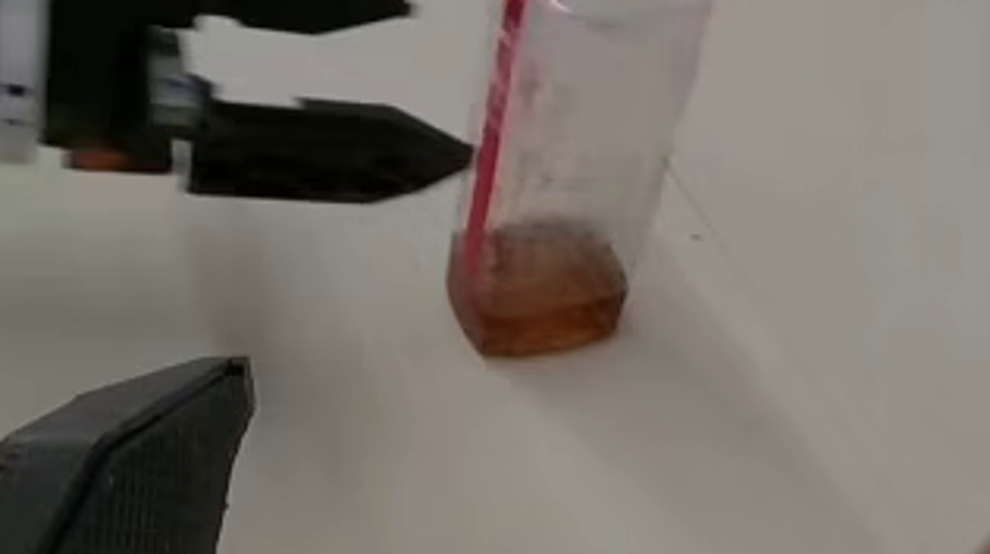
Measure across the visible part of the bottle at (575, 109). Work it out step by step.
Actual size ≈ 5.6 cm
Edge pixels: (485, 88), (671, 132)
Size in pixels = √((671 − 485)² + (132 − 88)²) = 191 px
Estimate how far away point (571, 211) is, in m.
0.369
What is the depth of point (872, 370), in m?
0.425
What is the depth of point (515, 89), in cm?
34.1
